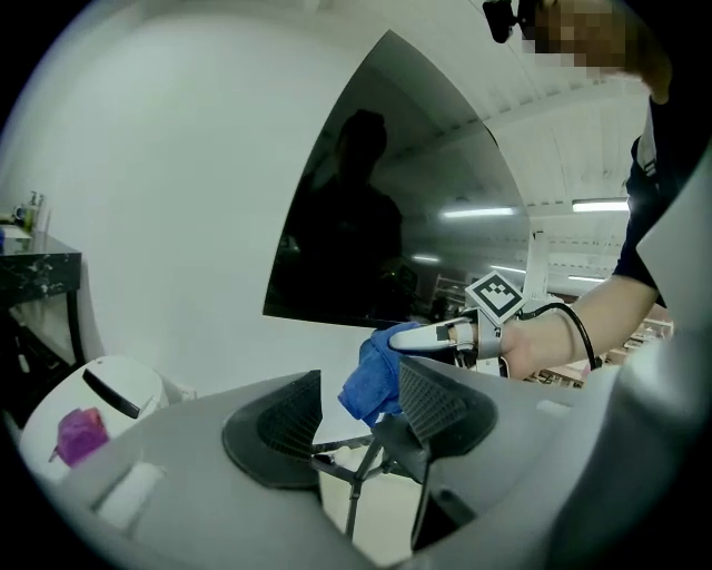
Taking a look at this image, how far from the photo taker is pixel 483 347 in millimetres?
168

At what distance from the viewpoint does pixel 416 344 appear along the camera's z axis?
195mm

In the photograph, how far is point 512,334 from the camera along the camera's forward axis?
0.16 m
